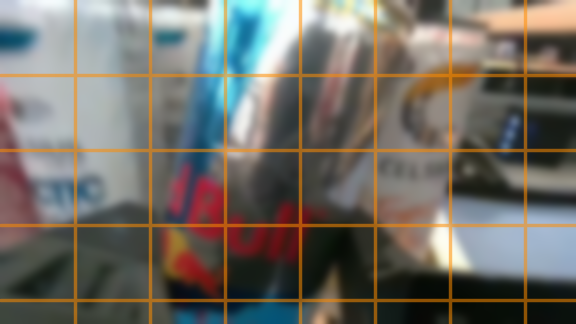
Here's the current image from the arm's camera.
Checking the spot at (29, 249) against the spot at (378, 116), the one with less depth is the spot at (29, 249).
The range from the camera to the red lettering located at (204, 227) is 7.8 cm.
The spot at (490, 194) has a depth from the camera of 32.4 cm.
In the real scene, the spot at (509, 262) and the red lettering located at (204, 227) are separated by 25.5 cm, point to point.
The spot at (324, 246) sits 8.4 cm from the camera.
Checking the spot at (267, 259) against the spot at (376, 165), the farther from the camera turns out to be the spot at (376, 165).
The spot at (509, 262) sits 23.7 cm from the camera.
